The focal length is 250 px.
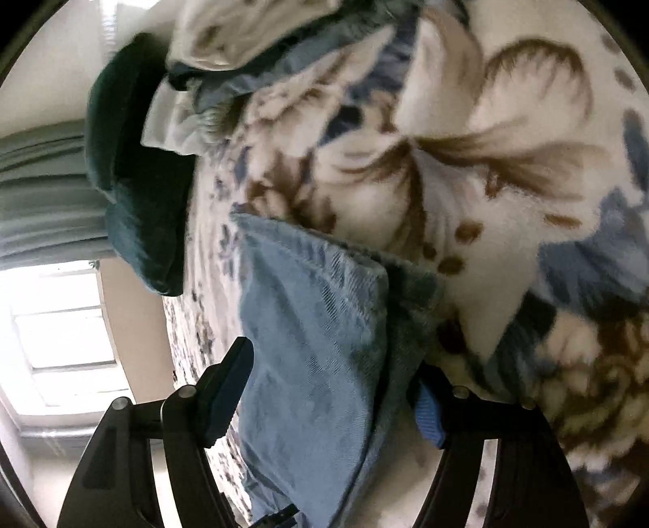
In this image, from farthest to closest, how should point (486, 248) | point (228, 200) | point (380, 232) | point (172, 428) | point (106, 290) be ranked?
point (106, 290) → point (228, 200) → point (380, 232) → point (486, 248) → point (172, 428)

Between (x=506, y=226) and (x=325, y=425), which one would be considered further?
(x=325, y=425)

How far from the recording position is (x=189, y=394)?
70 mm

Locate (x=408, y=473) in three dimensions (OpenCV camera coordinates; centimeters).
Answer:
(5.0, 11.5, 10.4)

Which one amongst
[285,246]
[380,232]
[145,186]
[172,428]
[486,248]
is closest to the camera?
[172,428]

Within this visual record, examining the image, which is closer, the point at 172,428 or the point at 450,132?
the point at 172,428

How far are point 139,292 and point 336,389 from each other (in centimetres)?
198.8

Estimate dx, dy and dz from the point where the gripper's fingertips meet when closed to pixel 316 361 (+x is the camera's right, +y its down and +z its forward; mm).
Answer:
(-4, 18, 20)

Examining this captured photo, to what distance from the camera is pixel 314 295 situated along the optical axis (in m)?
0.146

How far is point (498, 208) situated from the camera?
7.4 cm

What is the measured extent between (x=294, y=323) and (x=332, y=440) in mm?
84

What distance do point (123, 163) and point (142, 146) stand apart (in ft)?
0.192

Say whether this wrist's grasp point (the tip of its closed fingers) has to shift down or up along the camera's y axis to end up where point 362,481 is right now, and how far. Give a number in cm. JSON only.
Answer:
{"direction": "down", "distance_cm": 9.3}

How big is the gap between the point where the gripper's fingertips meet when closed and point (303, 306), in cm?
3.6

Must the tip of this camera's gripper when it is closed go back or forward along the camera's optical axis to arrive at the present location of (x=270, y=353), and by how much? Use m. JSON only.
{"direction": "forward", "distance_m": 0.069}

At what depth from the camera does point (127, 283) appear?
4.792 ft

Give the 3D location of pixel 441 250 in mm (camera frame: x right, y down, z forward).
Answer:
(50, -10, 96)

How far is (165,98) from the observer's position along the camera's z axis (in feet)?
0.872

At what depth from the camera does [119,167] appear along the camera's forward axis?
395 mm

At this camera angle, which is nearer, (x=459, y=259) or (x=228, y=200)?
(x=459, y=259)

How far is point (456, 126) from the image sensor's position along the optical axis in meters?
0.082

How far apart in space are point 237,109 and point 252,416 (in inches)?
15.02

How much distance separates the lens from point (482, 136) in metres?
0.074

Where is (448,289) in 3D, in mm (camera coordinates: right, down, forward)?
(52, 6, 95)

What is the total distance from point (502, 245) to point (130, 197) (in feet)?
2.179

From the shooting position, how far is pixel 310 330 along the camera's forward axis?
0.154 meters

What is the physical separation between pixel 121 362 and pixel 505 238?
2437 mm
